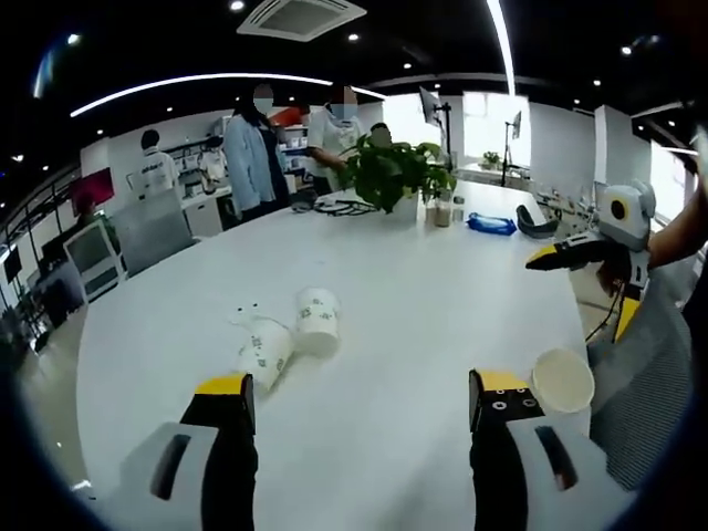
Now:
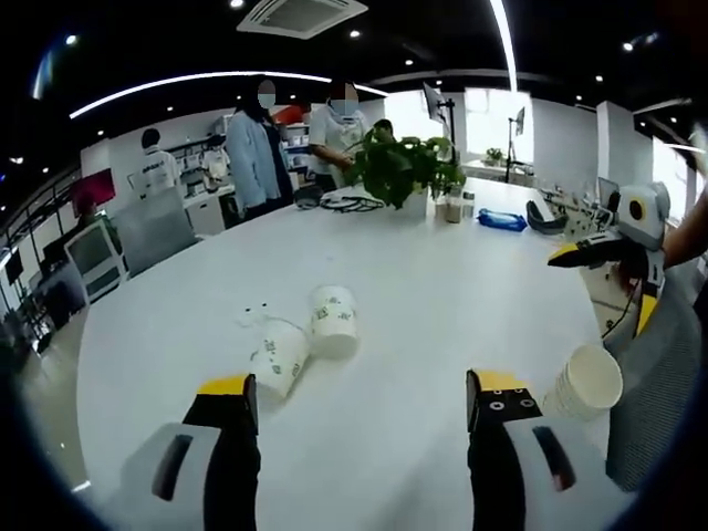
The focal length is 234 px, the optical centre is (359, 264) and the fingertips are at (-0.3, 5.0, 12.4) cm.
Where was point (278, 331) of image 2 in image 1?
[265, 329]
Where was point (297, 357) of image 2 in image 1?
[281, 354]
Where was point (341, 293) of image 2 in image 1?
[324, 295]
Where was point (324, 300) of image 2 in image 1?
[308, 301]
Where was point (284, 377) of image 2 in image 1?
[269, 371]
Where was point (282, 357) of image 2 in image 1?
[268, 353]
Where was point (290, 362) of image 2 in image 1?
[275, 357]
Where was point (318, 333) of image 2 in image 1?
[301, 332]
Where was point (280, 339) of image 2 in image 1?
[267, 336]
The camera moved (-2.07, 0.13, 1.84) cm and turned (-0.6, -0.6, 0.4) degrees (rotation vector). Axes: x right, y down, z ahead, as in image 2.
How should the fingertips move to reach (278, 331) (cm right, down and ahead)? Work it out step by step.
Same point in image 1: (265, 329)
Lens distortion: small
Without the rotation = (265, 329) rotated by (0.6, 0.6, -0.4) degrees = (269, 327)
Disparity in x = 269 − 278 = -9 px, too small to triangulate
Depth by eye ≈ 25.6 cm
Right of the camera ≈ -9.6 cm
Down from the camera ≈ 7.8 cm
From the fingertips = (right, down, depth) − fingertips = (-9.6, 7.8, 25.6) − (-0.3, 5.0, 12.4) = (-9.3, 2.8, 13.2) cm
Would the fingertips close on that exact spot? no
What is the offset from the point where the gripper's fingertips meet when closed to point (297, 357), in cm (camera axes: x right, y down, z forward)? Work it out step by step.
Same point in image 1: (281, 354)
Lens distortion: too large to triangulate
Depth by eye ≈ 25.0 cm
Right of the camera ≈ -7.3 cm
Down from the camera ≈ 10.8 cm
From the fingertips = (right, down, depth) − fingertips = (-7.3, 10.8, 25.0) − (-0.3, 5.0, 12.4) = (-7.0, 5.8, 12.6) cm
Would the fingertips close on that exact spot? no
